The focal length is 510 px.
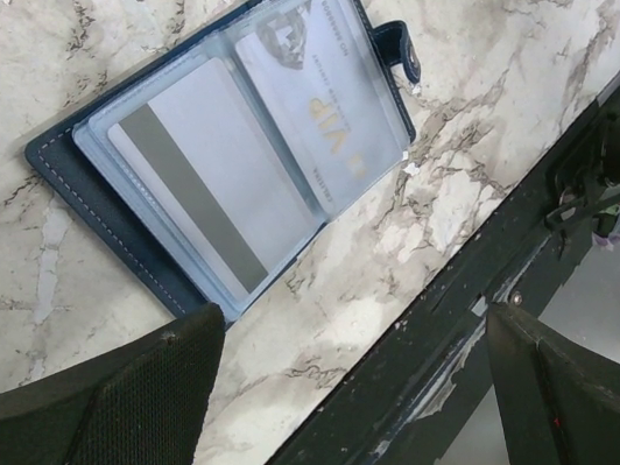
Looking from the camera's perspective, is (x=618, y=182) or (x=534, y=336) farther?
(x=618, y=182)

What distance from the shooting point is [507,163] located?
0.355m

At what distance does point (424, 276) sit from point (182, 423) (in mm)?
221

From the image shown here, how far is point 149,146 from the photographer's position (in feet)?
0.619

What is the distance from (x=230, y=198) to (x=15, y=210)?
0.236 feet

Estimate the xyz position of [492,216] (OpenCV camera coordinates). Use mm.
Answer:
(133, -12, 355)

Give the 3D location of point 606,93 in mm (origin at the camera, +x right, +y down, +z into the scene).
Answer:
(278, -131, 443)

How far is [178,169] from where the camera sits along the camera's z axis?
7.75 inches

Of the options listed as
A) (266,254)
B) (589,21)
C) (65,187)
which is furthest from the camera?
(589,21)

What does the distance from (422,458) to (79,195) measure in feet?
0.917

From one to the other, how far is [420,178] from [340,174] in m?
0.075

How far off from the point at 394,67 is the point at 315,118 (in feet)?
0.233

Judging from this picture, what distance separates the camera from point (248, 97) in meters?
0.212

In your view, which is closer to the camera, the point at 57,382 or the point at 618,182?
the point at 57,382

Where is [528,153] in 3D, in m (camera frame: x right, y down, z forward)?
(0.168, -0.061, 0.371)

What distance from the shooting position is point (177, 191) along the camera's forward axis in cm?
19.7

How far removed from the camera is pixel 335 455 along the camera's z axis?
289 mm

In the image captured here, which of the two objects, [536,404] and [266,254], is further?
[266,254]

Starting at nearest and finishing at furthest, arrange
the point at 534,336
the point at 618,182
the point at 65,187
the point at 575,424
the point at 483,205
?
the point at 575,424 → the point at 534,336 → the point at 65,187 → the point at 483,205 → the point at 618,182

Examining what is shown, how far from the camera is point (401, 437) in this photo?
322 millimetres

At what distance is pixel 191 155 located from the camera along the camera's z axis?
19.9 cm

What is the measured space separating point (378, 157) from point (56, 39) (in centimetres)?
14.2

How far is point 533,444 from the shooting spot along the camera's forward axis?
10.2 centimetres
